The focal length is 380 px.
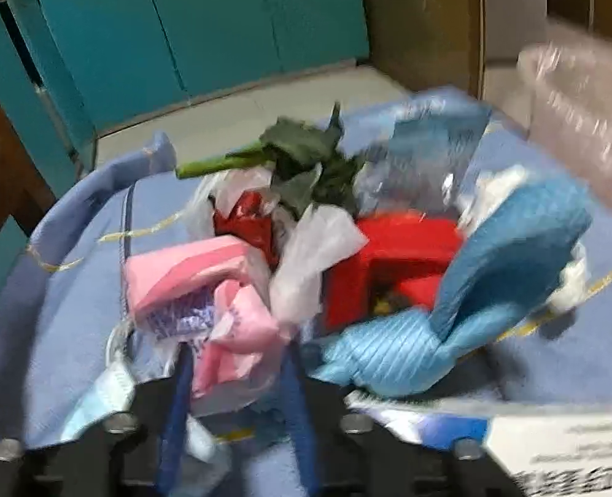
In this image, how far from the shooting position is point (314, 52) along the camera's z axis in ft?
4.81

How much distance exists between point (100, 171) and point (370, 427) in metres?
0.30

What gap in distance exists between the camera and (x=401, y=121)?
6.91 inches

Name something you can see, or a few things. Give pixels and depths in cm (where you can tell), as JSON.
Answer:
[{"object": "face mask", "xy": [104, 399], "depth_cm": 11.6}, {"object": "blue cloth", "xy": [497, 282], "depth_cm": 11.2}, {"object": "pink plastic wrapper", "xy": [233, 337], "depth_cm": 10.5}, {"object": "white-and-blue box", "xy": [552, 448]}, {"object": "red wrapper", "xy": [399, 258], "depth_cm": 15.6}]

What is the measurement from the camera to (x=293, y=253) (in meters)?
0.13

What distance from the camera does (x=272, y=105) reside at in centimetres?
137.3

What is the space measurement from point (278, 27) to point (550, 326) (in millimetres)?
1523

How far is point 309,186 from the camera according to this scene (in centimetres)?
16.1

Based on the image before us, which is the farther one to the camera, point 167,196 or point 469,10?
point 469,10

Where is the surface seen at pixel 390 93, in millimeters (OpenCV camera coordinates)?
(345, -591, 1354)

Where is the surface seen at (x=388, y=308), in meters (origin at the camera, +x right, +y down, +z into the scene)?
(0.037, 0.026, 0.162)

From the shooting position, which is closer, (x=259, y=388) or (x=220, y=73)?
(x=259, y=388)

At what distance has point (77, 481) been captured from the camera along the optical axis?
0.162ft

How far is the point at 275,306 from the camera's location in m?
0.12

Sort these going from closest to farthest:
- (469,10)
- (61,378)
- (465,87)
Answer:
(61,378), (469,10), (465,87)

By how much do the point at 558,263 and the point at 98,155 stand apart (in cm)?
154.4

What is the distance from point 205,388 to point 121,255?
165 millimetres

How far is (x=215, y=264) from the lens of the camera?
12.8 centimetres
